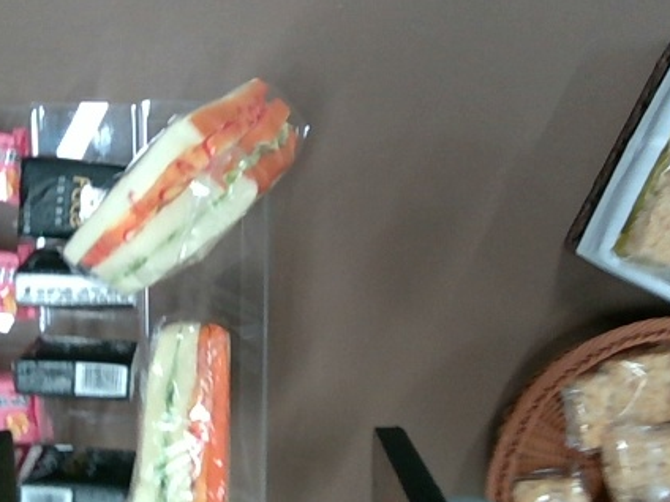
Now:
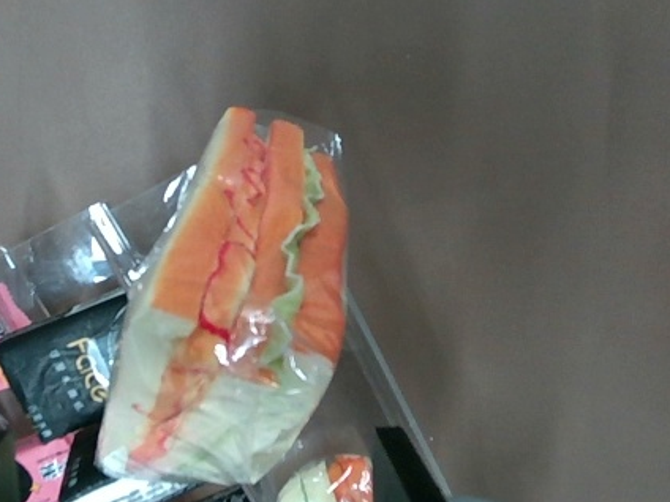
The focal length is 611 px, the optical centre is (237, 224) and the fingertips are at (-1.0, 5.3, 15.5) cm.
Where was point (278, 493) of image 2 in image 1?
[161, 326]
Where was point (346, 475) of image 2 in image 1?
[210, 339]
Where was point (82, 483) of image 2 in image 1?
[38, 267]
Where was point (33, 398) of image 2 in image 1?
[31, 201]
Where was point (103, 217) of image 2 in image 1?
[135, 110]
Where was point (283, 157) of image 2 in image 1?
[273, 116]
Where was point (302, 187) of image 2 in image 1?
[276, 133]
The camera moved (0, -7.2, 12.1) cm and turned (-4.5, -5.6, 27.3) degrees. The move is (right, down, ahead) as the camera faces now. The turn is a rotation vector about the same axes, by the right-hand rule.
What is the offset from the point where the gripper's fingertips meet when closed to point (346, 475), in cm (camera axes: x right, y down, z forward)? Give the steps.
In image 1: (210, 339)
Lens distortion: small
With the camera's turn undone = (210, 339) rotated by (4.5, 5.6, -27.3) degrees = (312, 278)
Shift in y = 278 - 475 = -197 px
Pixels from centre = 278 - 224 = 54 px
Depth = (focal length · move down - pixels from centre · move ahead) / shift = (611 · (-7.2) - 54 · 12.1) / (-197) = (-4399.2 - 653.4) / (-197) = -5052.6 / (-197) = 25.6 cm
Right of the camera = (x - centre x) · depth / focal length = (346 - 237) · 25.6 / 611 = 4.6 cm
Down from the camera = (y - centre y) · depth / focal length = (475 - 224) · 25.6 / 611 = 10.5 cm
From the fingertips = (right, down, depth) - fingertips = (4.6, 10.5, 25.6) - (-1.0, 5.3, 15.5) = (5.6, 5.2, 10.1) cm
Would the fingertips close on that exact spot? no
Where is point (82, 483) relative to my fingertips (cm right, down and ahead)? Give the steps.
In image 1: (38, 267)
Lens distortion: small
With the camera's turn undone = (38, 267) rotated by (4.5, 5.6, -27.3) degrees = (130, 290)
Shift in y = 290 - 483 = -193 px
Pixels from centre = 290 - 224 = 66 px
Depth = (focal length · move down - pixels from centre · move ahead) / shift = (611 · (-7.2) - 66 · 12.1) / (-193) = (-4399.2 - 798.6) / (-193) = -5197.8 / (-193) = 26.9 cm
Right of the camera = (x - centre x) · depth / focal length = (82 - 237) · 26.9 / 611 = -6.8 cm
Down from the camera = (y - centre y) · depth / focal length = (483 - 224) · 26.9 / 611 = 11.4 cm
From the fingertips = (right, down, depth) - fingertips = (-6.8, 11.4, 26.9) - (-1.0, 5.3, 15.5) = (-5.8, 6.1, 11.4) cm
Would the fingertips close on that exact spot? no
